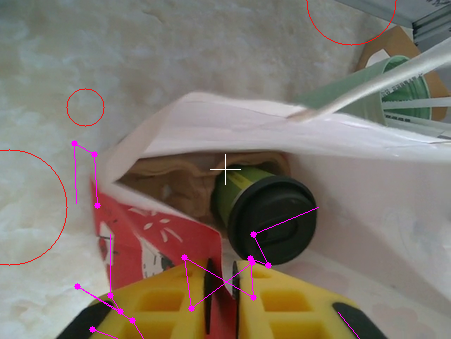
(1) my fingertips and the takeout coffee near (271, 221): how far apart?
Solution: 13.9 centimetres
